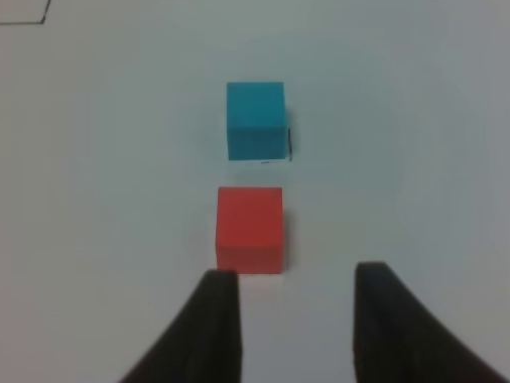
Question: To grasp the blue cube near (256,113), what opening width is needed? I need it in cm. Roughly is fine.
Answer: 4 centimetres

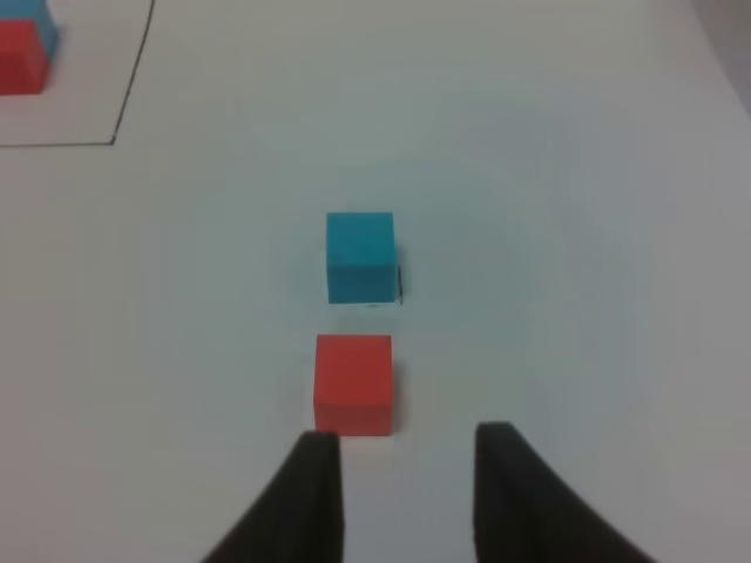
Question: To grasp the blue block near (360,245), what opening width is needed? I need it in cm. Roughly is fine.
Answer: 4 centimetres

